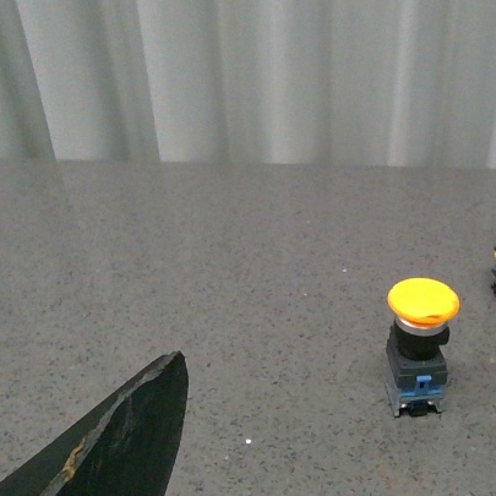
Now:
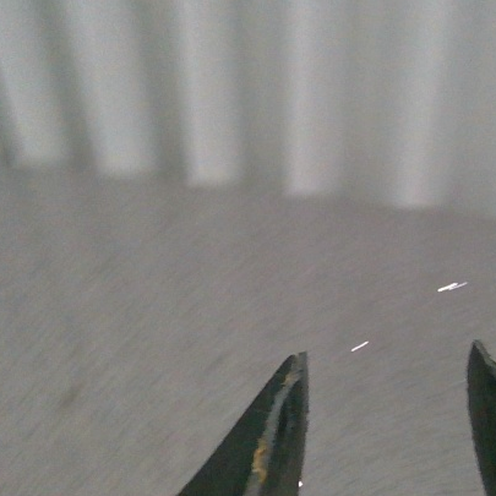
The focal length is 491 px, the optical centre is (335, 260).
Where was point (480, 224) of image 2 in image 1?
[385, 183]
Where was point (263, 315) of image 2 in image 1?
[162, 262]
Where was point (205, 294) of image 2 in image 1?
[105, 249]
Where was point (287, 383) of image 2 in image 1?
on the gripper
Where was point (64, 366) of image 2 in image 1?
out of view
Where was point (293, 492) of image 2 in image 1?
on the gripper
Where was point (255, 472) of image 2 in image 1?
on the gripper
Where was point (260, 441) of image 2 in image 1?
on the gripper
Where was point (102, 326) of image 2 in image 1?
out of view
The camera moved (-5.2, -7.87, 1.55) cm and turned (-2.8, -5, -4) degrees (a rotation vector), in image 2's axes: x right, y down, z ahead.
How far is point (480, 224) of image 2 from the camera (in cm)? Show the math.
In image 1: (385, 183)
Lens distortion: small
Corrected for the turn = (385, 183) rotated by (2.8, 5, 4) degrees = (436, 162)
Shift in y = 162 − 224 = -62 px
Pixels from centre = 162 − 260 = -98 px
Depth = (focal length × move down − pixels from centre × move ahead) ÷ shift = (491 × (-7.87) − (-98) × 1.55) ÷ (-62) = (-3864.17 − (-151.9)) ÷ (-62) = -3712.27 ÷ (-62) = 59.9 cm
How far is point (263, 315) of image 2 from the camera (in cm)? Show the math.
In image 1: (162, 262)
Lens distortion: small
Corrected for the turn = (162, 262) rotated by (2.8, 5, 4) degrees = (210, 228)
Shift in y = 228 − 315 = -87 px
Pixels from centre = 228 − 260 = -32 px
Depth = (focal length × move down − pixels from centre × move ahead) ÷ shift = (491 × (-7.87) − (-32) × 1.55) ÷ (-87) = (-3864.17 − (-49.6)) ÷ (-87) = -3814.57 ÷ (-87) = 43.8 cm
